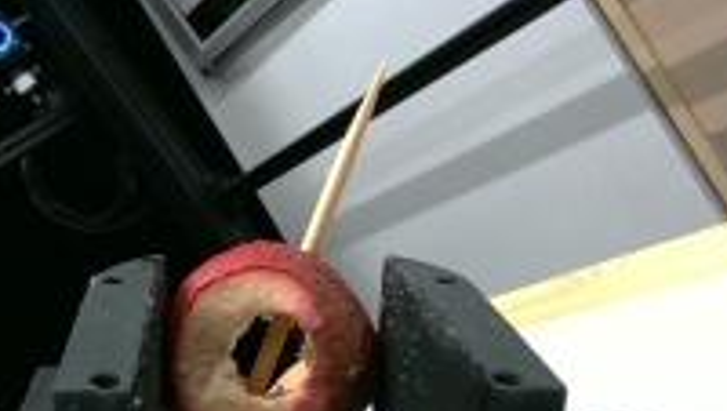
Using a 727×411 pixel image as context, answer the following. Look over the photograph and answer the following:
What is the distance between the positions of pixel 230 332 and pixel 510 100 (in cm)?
148.7

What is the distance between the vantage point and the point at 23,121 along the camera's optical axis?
1.508 m

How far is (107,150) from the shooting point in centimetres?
157.7

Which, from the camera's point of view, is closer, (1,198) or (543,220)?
(1,198)

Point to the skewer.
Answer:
[339, 180]

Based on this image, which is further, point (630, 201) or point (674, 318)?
point (630, 201)

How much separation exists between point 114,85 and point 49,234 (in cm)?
31.7

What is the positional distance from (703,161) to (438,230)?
499mm

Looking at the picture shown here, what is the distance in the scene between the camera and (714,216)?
4.843 ft

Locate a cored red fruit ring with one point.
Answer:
[270, 354]

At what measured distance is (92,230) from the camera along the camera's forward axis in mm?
1512

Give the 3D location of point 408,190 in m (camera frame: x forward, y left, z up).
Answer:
(1.718, -0.087, 0.027)

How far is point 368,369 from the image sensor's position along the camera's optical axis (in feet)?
0.350

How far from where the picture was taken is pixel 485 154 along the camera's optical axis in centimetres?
161.5

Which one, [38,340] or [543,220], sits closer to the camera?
[38,340]

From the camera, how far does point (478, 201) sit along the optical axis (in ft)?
5.442

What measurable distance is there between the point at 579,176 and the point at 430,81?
44.6 centimetres

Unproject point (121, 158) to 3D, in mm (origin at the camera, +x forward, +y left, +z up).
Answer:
(1580, 496, 99)

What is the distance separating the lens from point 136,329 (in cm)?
8.3
